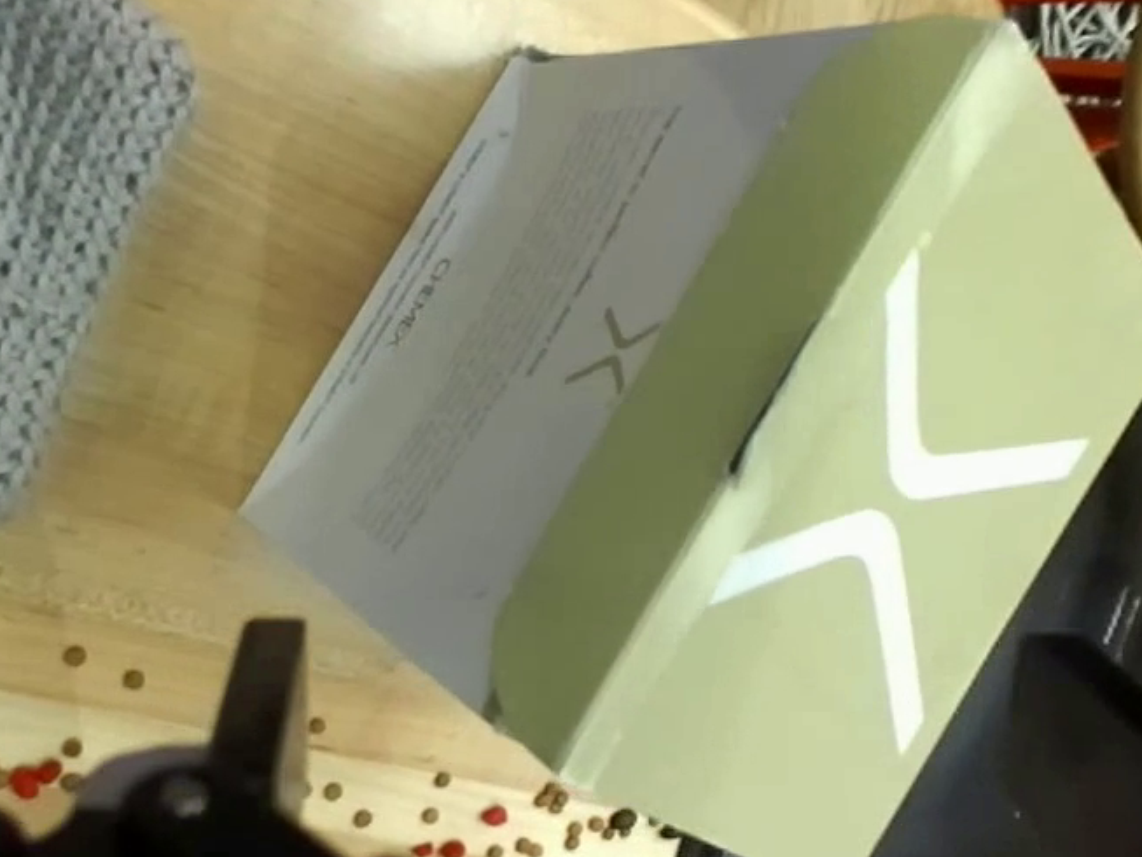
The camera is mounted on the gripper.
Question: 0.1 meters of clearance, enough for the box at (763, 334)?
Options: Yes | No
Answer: No

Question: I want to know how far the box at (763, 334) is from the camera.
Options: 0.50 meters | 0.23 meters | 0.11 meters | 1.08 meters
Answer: 0.23 meters

